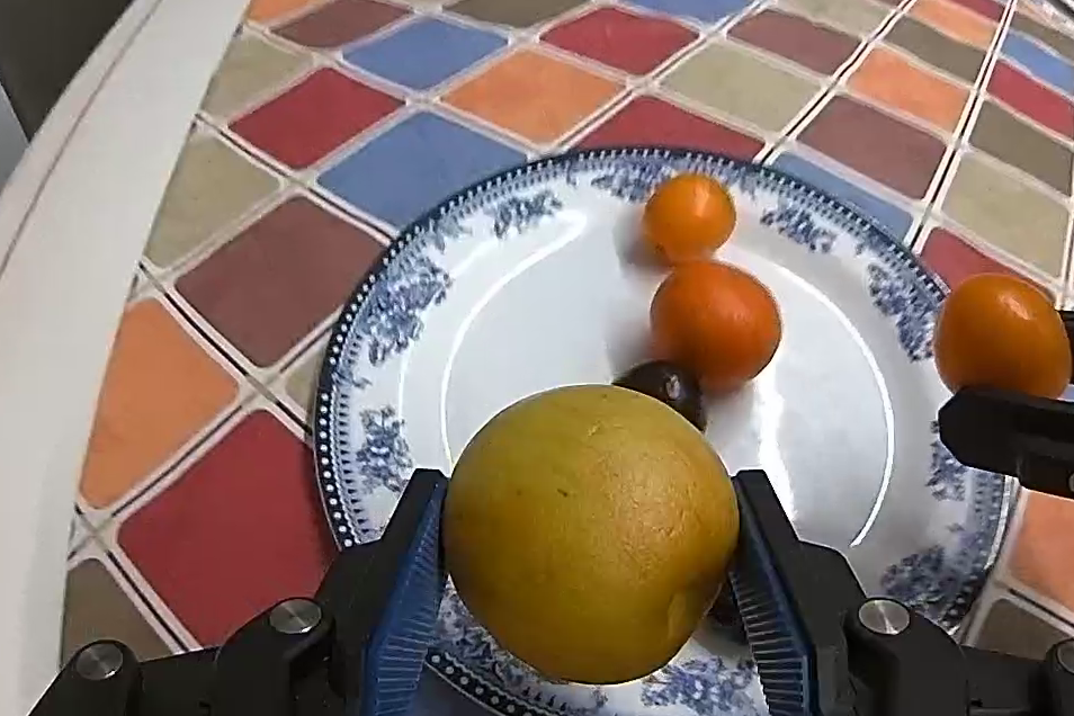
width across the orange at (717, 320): 0.04 metres
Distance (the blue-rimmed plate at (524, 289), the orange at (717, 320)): 0.07 metres
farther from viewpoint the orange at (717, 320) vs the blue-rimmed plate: the blue-rimmed plate
